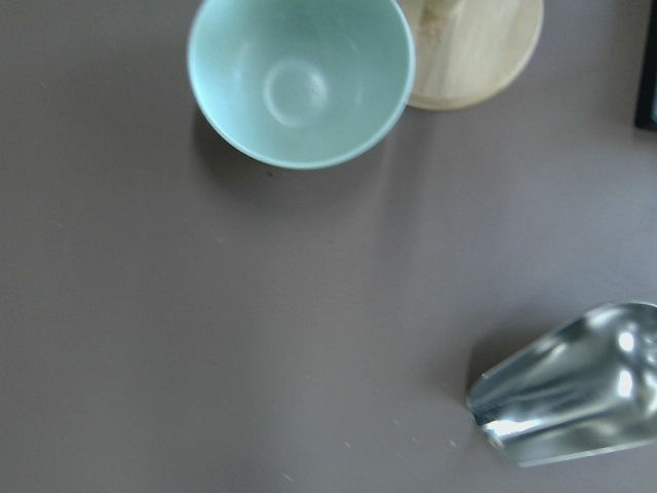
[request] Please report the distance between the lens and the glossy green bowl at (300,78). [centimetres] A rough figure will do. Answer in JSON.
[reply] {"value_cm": 34}
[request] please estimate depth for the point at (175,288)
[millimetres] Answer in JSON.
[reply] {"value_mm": 333}
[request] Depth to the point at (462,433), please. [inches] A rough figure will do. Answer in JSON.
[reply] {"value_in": 13}
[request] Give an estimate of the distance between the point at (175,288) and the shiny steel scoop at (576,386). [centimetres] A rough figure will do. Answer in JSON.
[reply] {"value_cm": 28}
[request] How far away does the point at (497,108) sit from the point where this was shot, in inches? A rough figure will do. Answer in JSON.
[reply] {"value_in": 14}
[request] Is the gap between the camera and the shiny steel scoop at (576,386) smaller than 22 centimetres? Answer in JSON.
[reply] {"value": false}
